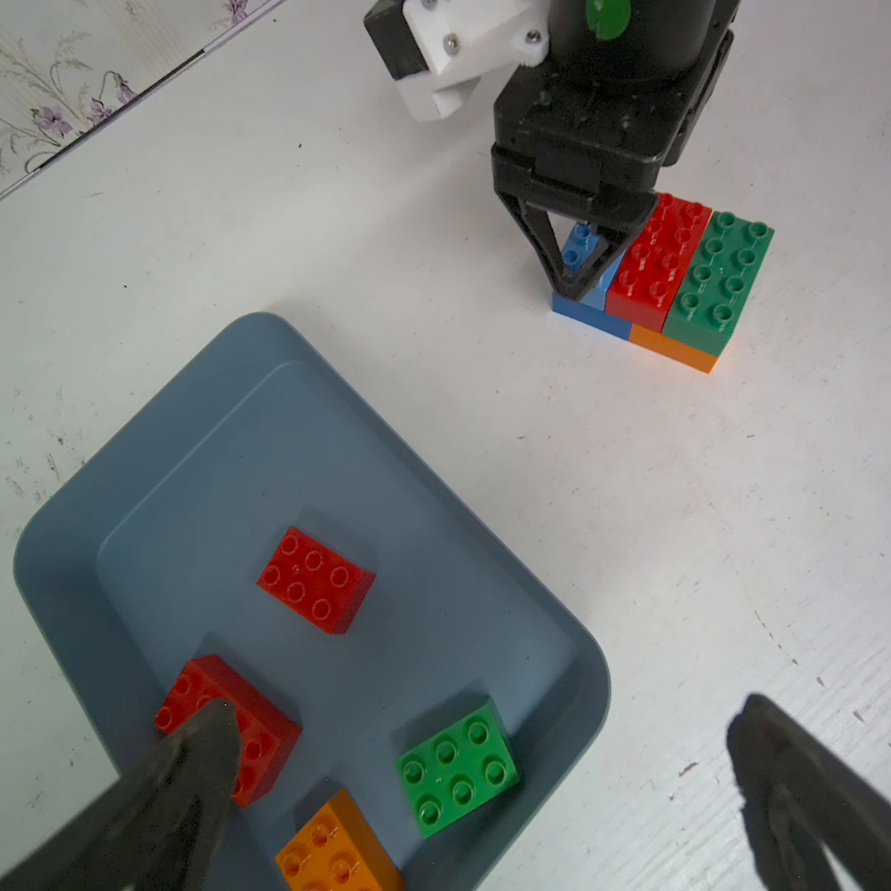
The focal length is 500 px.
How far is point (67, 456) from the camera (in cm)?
32.5
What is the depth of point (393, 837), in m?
0.23
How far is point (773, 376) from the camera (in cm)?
27.1
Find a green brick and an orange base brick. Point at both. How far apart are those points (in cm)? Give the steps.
Green brick: at (459, 768), depth: about 22.0 cm
Orange base brick: at (642, 335), depth: about 27.4 cm
Offset across the image: about 21.2 cm
Depth offset = 27.4 - 22.0 = 5.4 cm
Total distance = sqrt(offset across the image^2 + depth offset^2) = sqrt(21.2^2 + 5.4^2) = 21.9 cm
